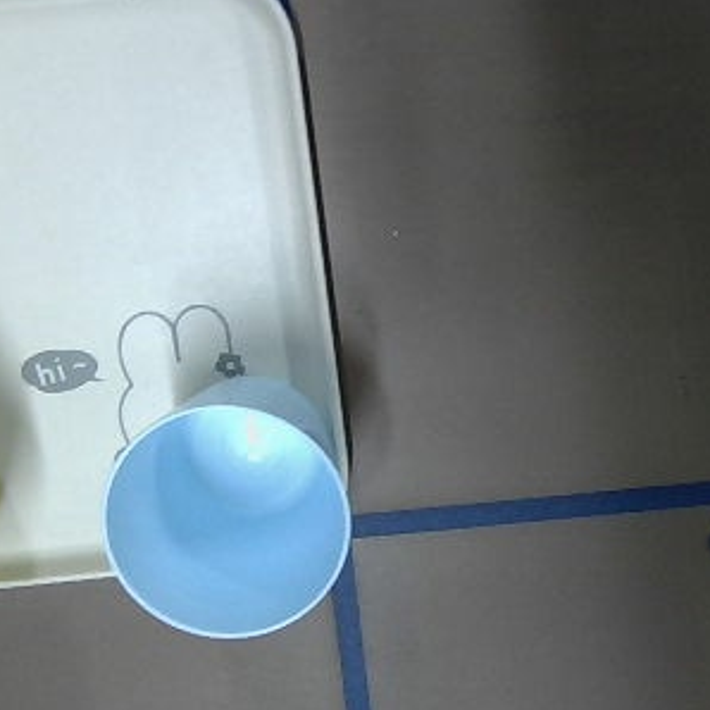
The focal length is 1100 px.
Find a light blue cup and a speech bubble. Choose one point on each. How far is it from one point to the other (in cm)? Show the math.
Light blue cup: at (227, 522), depth ≈ 36.5 cm
Speech bubble: at (58, 370), depth ≈ 36.2 cm
Difference in the image plane ≈ 7.5 cm
Depth difference = 36.5 − 36.2 = 0.3 cm
Straight-line distance = √(difference in the image plane² + depth difference²) = √(7.5² + 0.3²) = 7.5 cm
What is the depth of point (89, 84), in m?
0.34
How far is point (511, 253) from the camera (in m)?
0.36
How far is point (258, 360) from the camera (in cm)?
36.2
